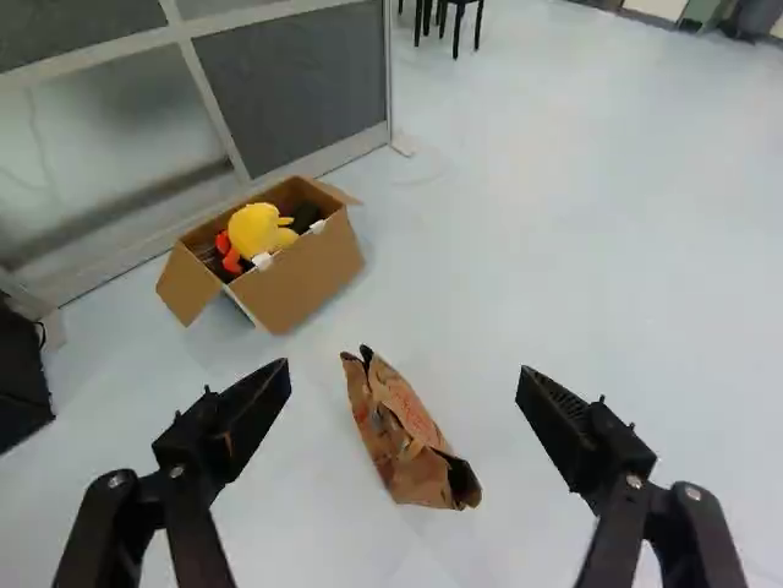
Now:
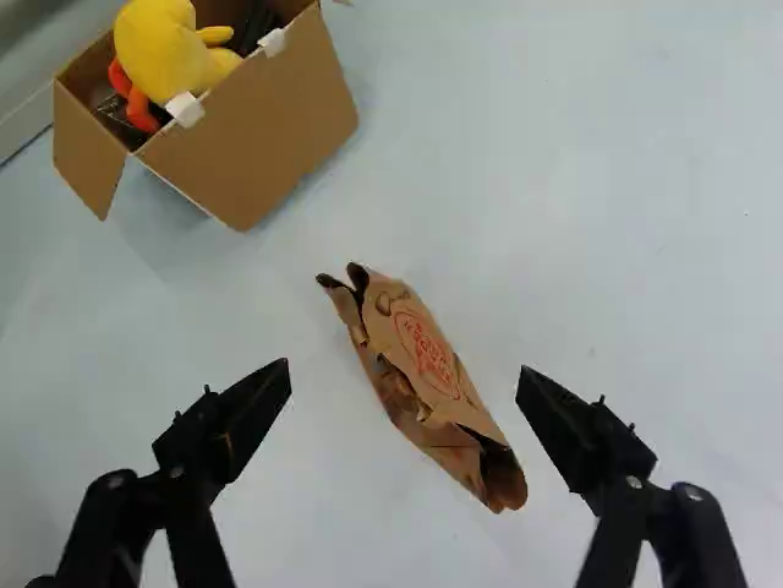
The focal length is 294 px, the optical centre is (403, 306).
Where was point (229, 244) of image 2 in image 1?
[264, 347]
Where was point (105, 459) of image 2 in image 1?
hidden
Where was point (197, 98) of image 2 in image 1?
[271, 255]
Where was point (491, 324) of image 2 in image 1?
[466, 405]
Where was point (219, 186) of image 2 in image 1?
[270, 305]
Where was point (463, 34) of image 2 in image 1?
[433, 214]
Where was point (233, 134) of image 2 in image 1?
[286, 274]
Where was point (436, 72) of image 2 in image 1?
[416, 236]
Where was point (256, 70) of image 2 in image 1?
[308, 241]
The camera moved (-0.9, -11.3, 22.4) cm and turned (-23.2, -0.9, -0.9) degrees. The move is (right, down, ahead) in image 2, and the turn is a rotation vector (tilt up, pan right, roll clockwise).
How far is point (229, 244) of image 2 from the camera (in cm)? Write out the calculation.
Same point in image 1: (264, 347)
Lens distortion: small
Corrected for the turn = (264, 347) rotated by (23.2, 0.9, 0.9) degrees = (266, 224)
Parallax in x = 266 - 229 = 37 px
Pixels from centre = 266 - 403 = -137 px
Depth = (focal length * move right - pixels from centre * move ahead) / parallax = (294 * (-0.9) - (-137) * 22.4) / 37 = (-264.6 - (-3068.8)) / 37 = 2804.2 / 37 = 75.8 cm
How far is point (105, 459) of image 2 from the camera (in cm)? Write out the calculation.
Same point in image 1: hidden, so can't triangulate
Depth ~ 65.3 cm
